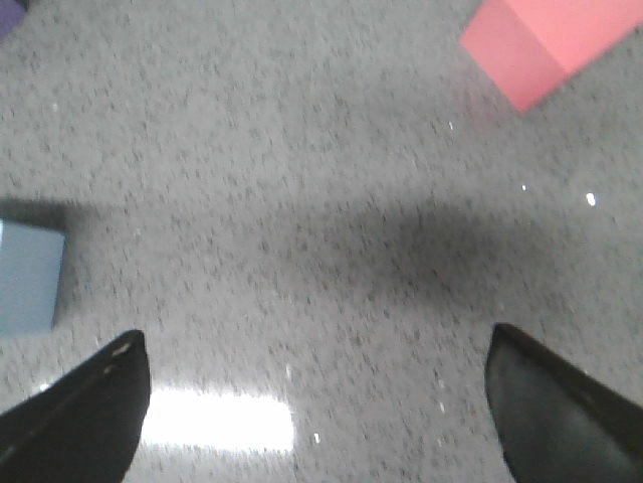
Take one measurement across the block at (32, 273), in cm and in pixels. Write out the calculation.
Physical span ≈ 5.7 cm
Opposite edges: (32, 227), (32, 332)
Span in the image = 332 - 227 = 105 px
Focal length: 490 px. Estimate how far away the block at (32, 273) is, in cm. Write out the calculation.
Depth = focal length * physical span / span in the image = 490 * 5.7 / 105 = 26.6 cm
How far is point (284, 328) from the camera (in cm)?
29.3
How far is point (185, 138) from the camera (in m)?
0.306
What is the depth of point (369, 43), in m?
0.317
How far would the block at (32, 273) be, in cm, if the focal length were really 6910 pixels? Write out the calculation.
Depth = focal length * physical span / span in the image = 6910 * 5.7 / 105 = 375.1 cm
